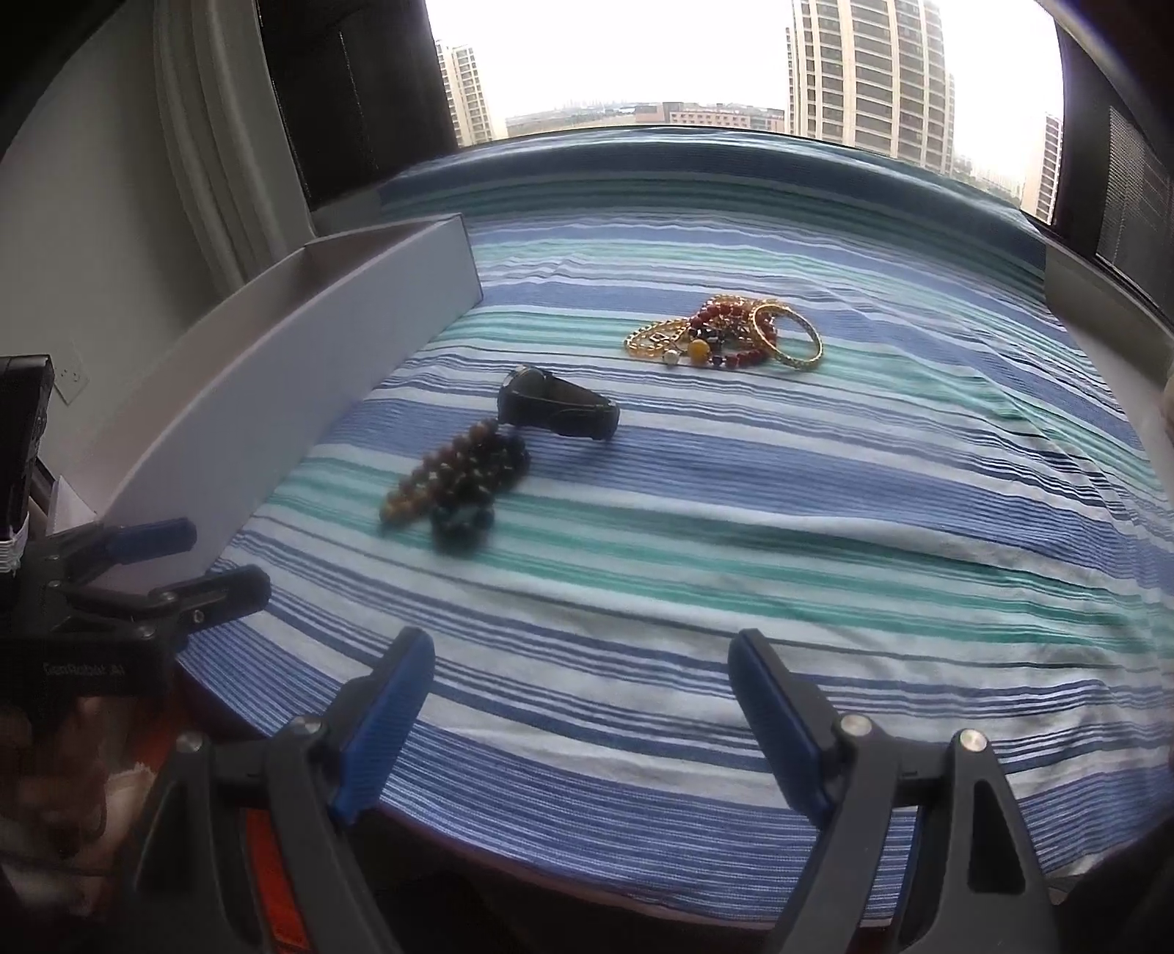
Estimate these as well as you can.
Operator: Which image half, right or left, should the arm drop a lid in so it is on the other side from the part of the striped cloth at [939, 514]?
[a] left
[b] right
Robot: [a]
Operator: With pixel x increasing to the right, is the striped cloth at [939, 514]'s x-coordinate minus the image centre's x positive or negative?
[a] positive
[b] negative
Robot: [a]
